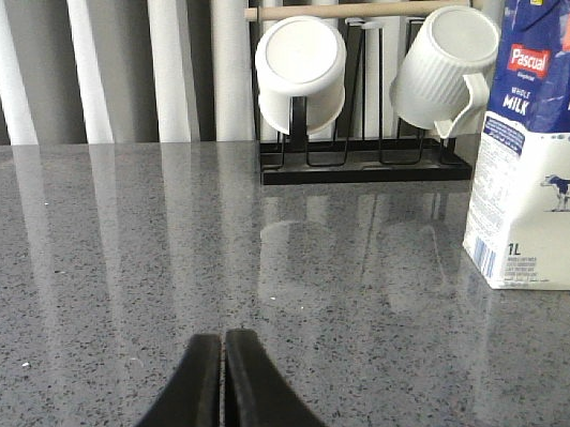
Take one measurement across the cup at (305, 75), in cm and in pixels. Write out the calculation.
Physical size: about 8.1 cm
Edges: (257, 75), (343, 75)
Size in the image = 343 - 257 = 86 px
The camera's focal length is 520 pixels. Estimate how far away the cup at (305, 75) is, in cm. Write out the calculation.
Depth = focal length * physical size / size in the image = 520 * 8.1 / 86 = 49.0 cm
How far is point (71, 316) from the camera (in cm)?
34.5
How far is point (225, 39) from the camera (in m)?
0.69
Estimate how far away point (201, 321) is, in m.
0.33
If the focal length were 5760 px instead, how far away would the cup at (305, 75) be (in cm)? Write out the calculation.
Depth = focal length * physical size / size in the image = 5760 * 8.1 / 86 = 542.5 cm
